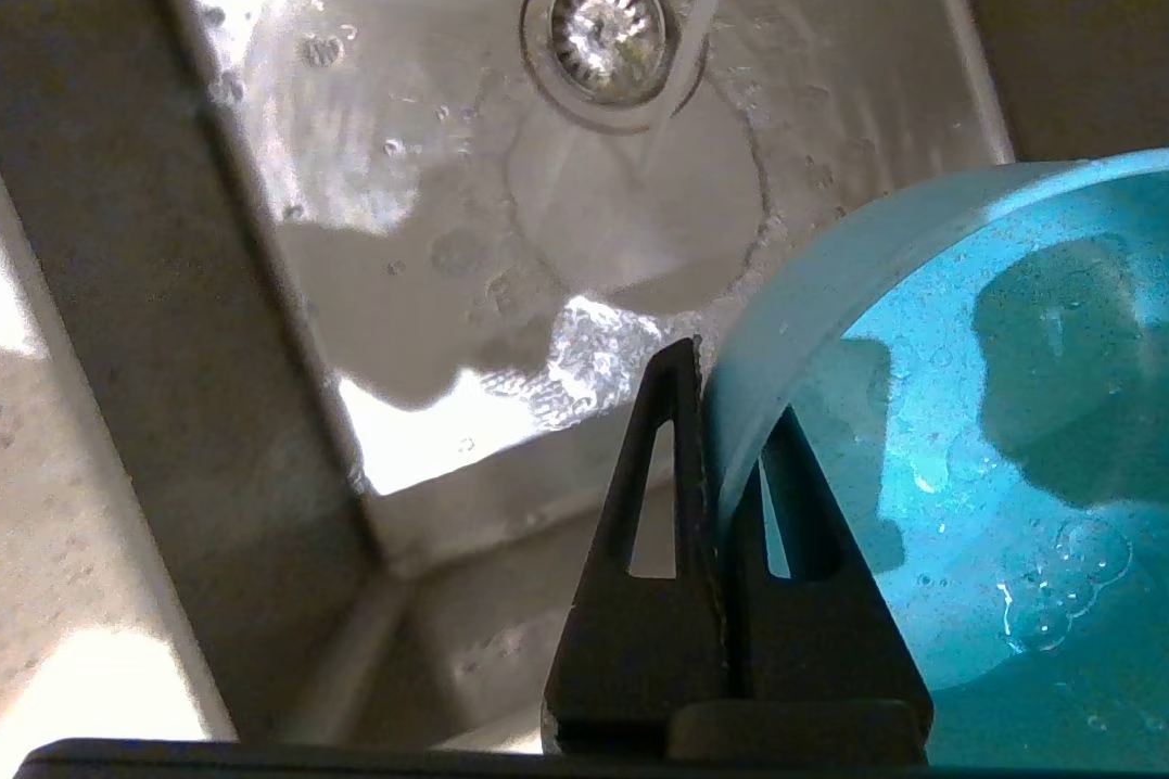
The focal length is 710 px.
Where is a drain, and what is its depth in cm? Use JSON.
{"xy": [600, 42], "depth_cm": 44.1}
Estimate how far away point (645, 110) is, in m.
0.446
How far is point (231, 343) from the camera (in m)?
0.318
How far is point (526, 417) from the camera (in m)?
0.430
